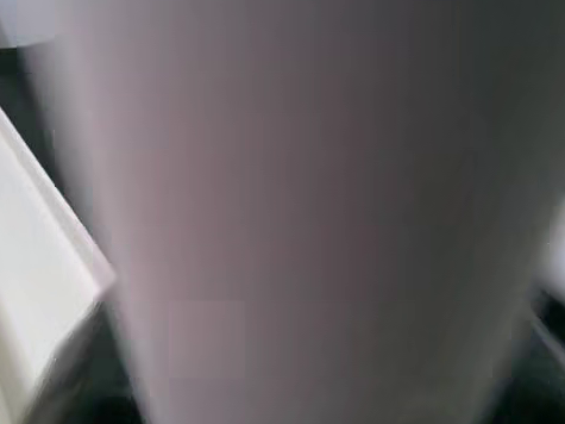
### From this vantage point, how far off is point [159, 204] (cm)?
Around 5.7 cm

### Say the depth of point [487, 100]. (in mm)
Around 47 mm

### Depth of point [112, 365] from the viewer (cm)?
Around 6.4 cm

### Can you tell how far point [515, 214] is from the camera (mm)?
Around 55 mm

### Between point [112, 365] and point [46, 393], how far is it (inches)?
Around 0.4 in

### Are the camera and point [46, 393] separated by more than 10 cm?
No

